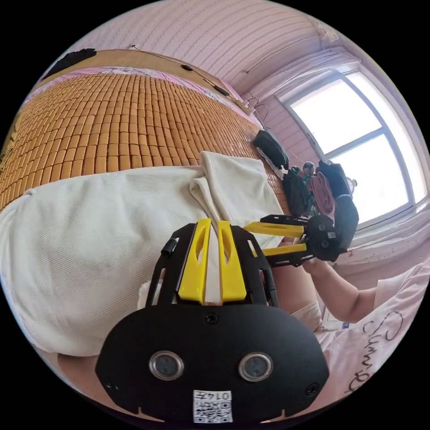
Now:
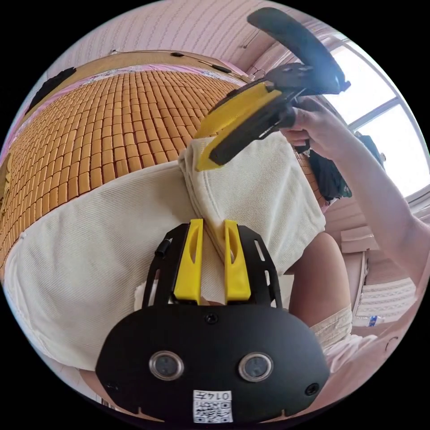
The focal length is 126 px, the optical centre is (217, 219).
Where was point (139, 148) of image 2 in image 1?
[150, 150]
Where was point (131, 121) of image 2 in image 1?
[144, 124]
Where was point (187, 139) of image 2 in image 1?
[187, 151]
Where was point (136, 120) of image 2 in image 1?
[149, 125]
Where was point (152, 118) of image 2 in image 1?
[162, 127]
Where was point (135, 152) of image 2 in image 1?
[147, 151]
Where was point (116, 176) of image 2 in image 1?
[131, 167]
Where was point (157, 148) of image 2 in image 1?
[165, 153]
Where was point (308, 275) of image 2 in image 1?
[276, 274]
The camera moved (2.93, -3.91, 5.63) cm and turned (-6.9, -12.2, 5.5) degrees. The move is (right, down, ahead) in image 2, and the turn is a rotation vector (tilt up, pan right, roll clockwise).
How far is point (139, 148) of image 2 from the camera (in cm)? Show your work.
Match in image 1: (150, 150)
Lens distortion: too large to triangulate
Depth ≈ 17.5 cm
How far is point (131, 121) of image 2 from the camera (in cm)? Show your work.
Match in image 1: (144, 124)
Lens distortion: too large to triangulate
Depth ≈ 17.8 cm
